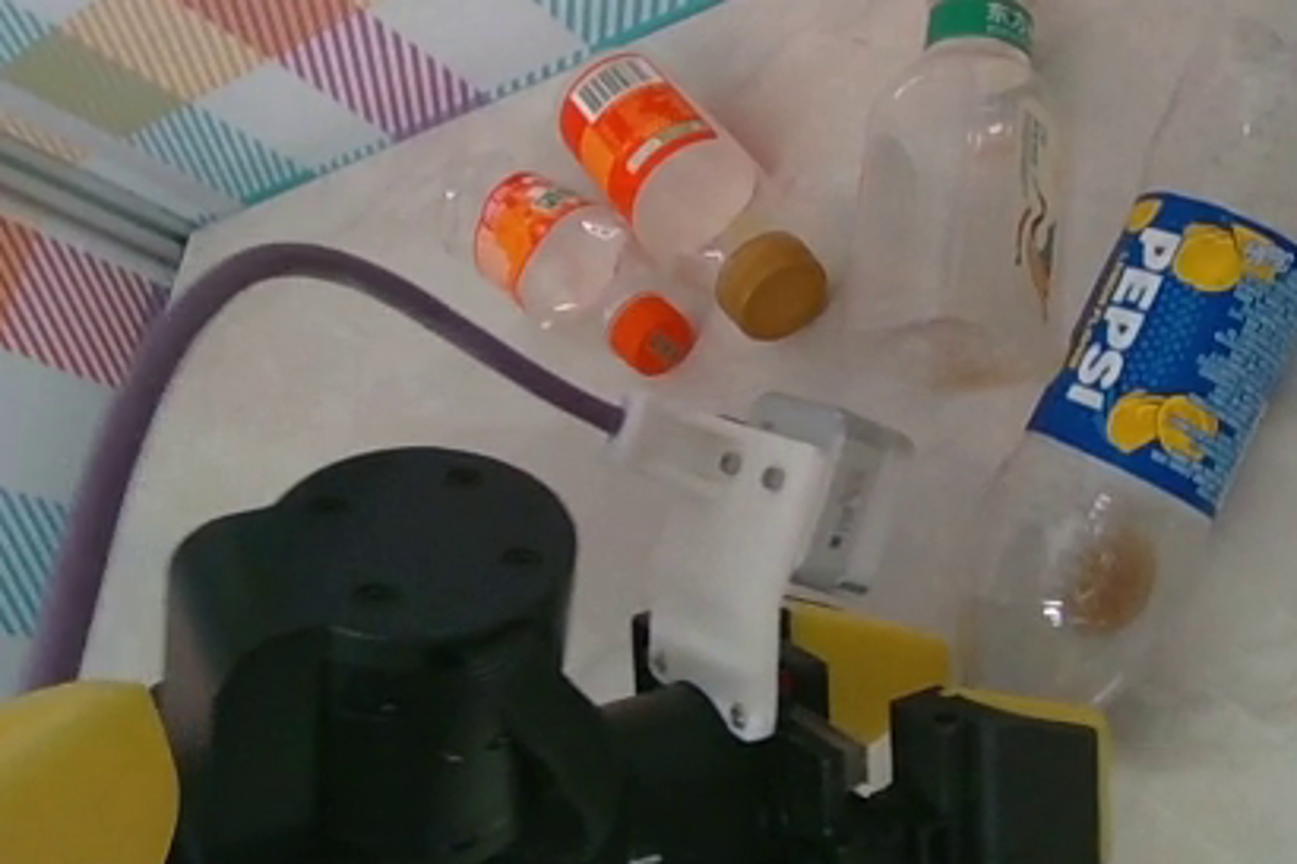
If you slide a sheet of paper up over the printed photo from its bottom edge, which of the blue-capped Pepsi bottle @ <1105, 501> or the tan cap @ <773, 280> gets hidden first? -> the blue-capped Pepsi bottle
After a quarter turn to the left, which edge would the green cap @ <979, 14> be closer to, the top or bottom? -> top
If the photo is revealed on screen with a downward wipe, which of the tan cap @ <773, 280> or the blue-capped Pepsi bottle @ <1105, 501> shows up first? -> the tan cap
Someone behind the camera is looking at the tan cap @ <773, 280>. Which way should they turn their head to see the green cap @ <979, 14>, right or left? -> right
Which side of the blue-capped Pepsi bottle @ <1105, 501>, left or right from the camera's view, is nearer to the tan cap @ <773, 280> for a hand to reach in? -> left
